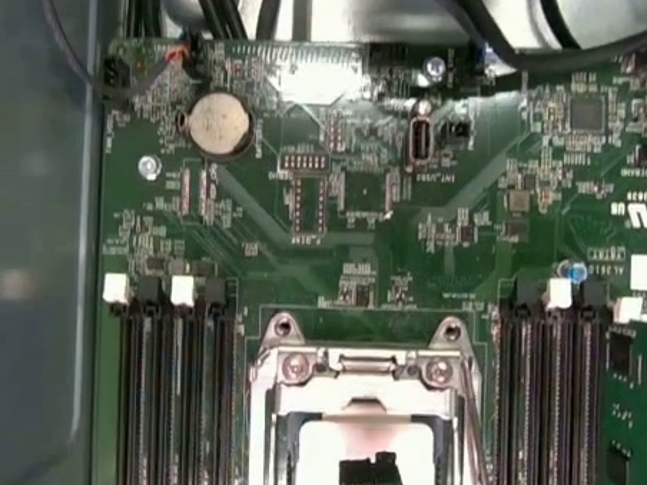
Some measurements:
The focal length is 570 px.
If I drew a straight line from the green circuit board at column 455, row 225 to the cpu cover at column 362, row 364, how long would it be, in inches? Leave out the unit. 2.2
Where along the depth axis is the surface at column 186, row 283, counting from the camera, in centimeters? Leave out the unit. 17.2
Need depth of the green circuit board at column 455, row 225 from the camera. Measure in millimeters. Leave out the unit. 189
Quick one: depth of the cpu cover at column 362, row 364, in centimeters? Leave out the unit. 18.2
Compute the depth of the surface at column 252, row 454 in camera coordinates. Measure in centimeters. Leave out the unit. 18.6
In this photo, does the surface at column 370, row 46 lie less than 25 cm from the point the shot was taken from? yes
